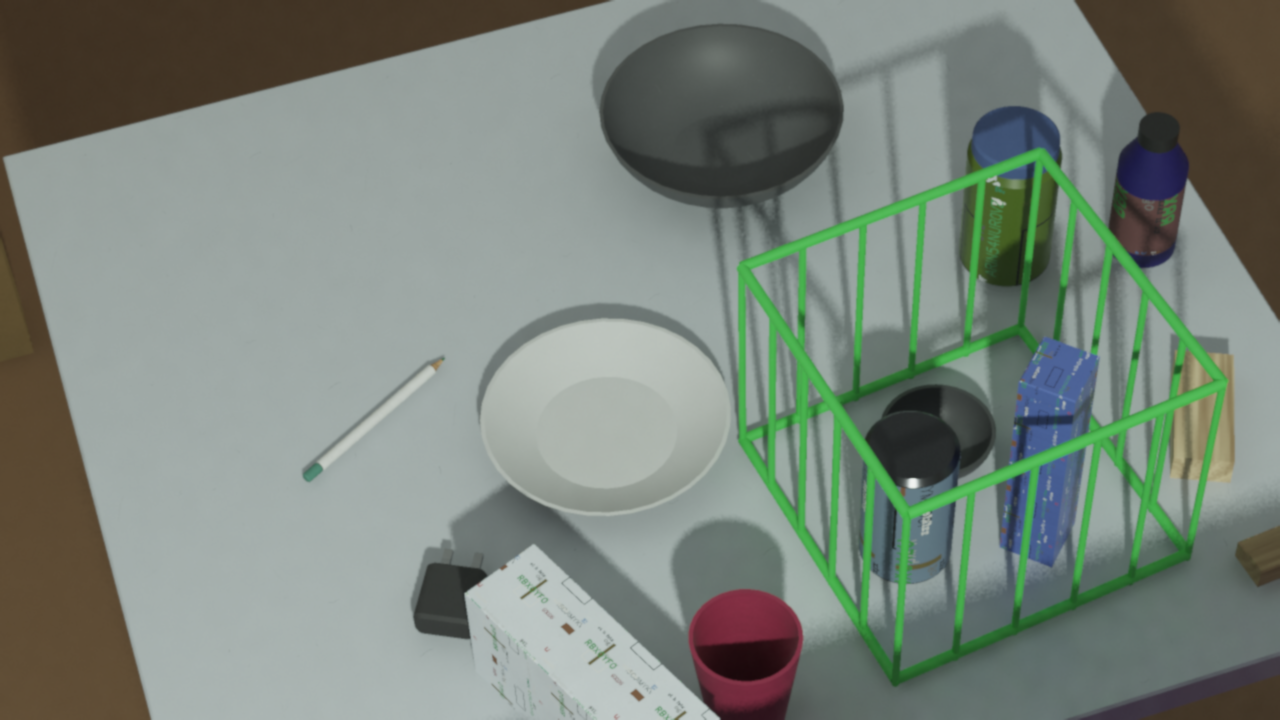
**Question:** what is distance of the can at 919,477 to the camera
Roughly is fine.
**Answer:** 1.9 m

**Question:** Depth of the bottle at 1150,191 from the viewer? Roughly is fine.
**Answer:** 2.1 m

**Question:** Give me the range from the camera to the plug at 447,597. Roughly is fine.
**Answer:** 1.9 m

**Question:** If you measured straight from the plug at 447,597 to the can at 919,477 with a ruler, what would you get? Roughly is fine.
**Answer:** 0.3 m

**Question:** dist the pen at 371,421 to the point at 1144,91? Roughly is fine.
**Answer:** 1.6 m

**Question:** For this image, determine the depth of the pen at 371,421. Roughly is fine.
**Answer:** 2.1 m

**Question:** Tell me the distance between the bottle at 1150,191 and the point at 539,390. Roughly is fine.
**Answer:** 0.5 m

